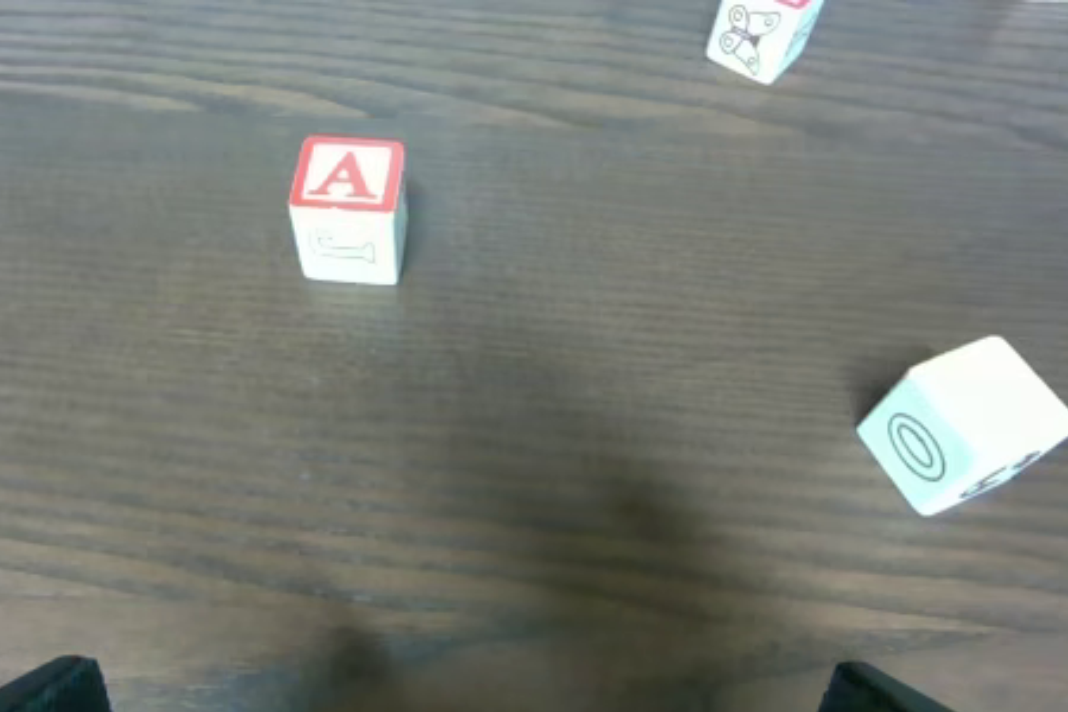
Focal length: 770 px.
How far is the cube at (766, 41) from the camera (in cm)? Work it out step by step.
Real size ≈ 3.5 cm
Edges: (708, 41), (805, 41)
Apparent size = 805 − 708 = 97 px
Depth = focal length × real size ÷ apparent size = 770 × 3.5 ÷ 97 = 27.8 cm
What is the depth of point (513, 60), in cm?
29.7
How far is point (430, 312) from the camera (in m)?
0.23
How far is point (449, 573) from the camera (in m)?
0.19
